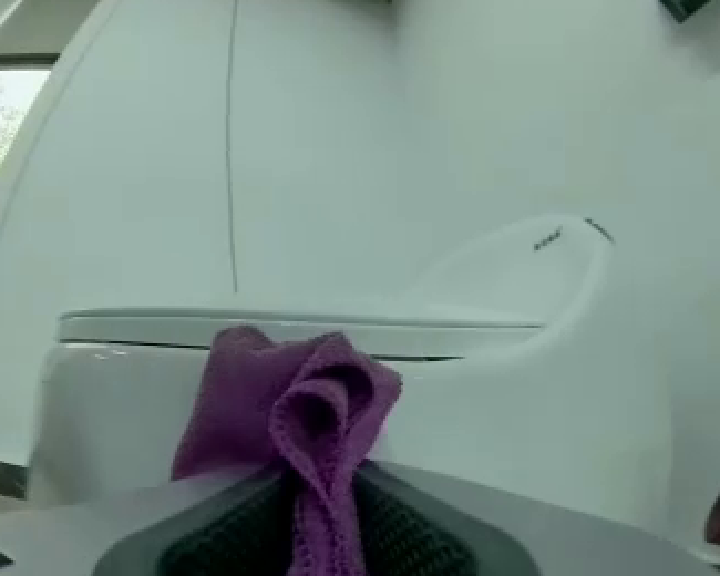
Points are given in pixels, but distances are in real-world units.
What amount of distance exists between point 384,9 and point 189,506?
2.360m

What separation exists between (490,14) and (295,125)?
0.798m

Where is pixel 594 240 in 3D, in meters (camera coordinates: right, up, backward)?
(0.232, 0.046, -0.299)

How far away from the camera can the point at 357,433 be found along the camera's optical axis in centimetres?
9.9

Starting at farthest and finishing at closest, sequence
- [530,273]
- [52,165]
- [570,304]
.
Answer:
[52,165] > [530,273] > [570,304]

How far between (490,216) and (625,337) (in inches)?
30.50

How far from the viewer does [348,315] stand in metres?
0.160

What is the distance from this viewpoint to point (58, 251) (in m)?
0.776

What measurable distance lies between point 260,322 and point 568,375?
18.4cm

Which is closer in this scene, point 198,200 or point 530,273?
point 530,273

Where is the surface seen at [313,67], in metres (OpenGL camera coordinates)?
(-0.188, 0.984, -1.322)

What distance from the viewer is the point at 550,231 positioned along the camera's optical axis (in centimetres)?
38.9

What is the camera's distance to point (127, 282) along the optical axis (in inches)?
33.22

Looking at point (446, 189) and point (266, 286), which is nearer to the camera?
point (266, 286)

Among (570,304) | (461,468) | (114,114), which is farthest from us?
(114,114)

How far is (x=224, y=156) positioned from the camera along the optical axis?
1.058 m

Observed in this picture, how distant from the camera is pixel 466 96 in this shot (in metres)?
1.045

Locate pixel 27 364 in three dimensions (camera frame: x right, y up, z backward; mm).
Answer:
(-939, -222, -673)

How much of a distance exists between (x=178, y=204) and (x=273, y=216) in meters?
0.314

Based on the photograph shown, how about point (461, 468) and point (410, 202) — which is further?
point (410, 202)

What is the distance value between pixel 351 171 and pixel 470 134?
453 mm

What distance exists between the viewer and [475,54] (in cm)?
99.4

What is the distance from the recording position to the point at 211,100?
3.593ft
